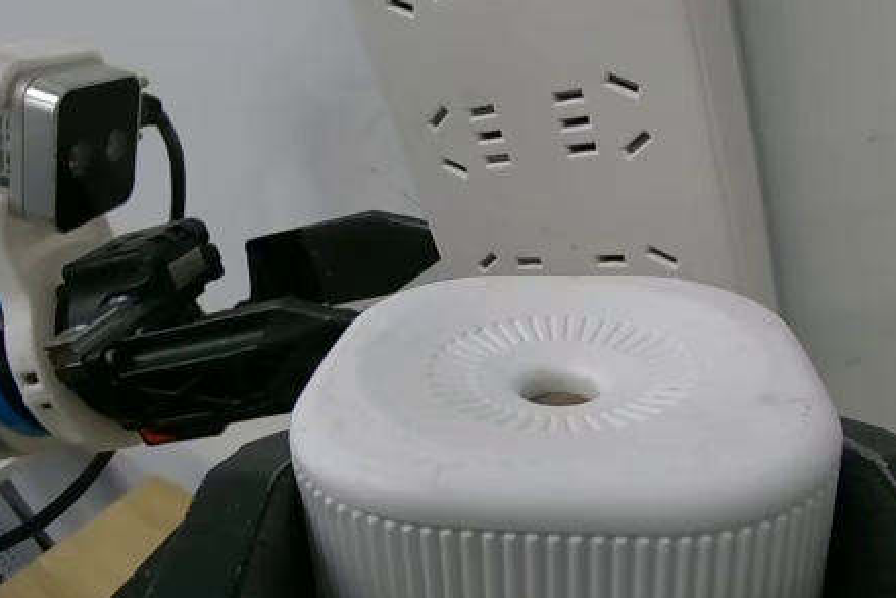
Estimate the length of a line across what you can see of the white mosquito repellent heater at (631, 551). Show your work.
Actual size ≈ 4.8 cm
Opposite edges: (313, 541), (823, 558)
Size in the image = √((823 − 313)² + (558 − 541)²) = 510 px
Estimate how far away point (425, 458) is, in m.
0.07
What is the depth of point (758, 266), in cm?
18.3
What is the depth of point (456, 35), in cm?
17.9
